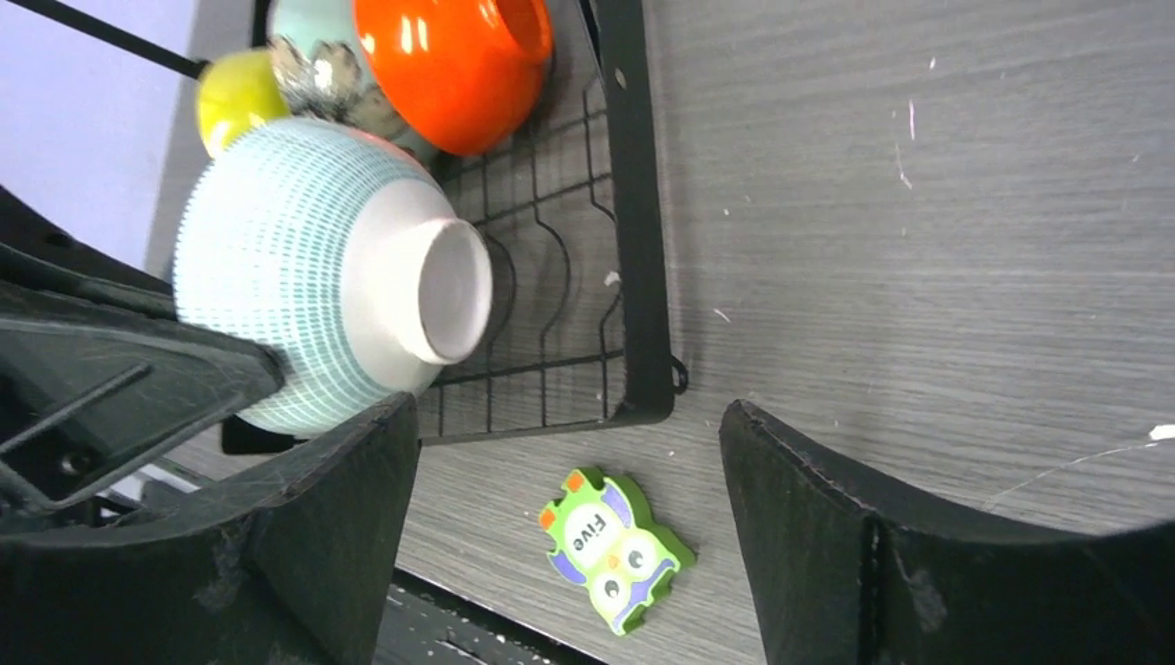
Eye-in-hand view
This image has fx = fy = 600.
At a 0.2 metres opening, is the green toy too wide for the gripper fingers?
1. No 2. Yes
1.
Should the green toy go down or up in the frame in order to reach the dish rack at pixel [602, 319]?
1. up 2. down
1.
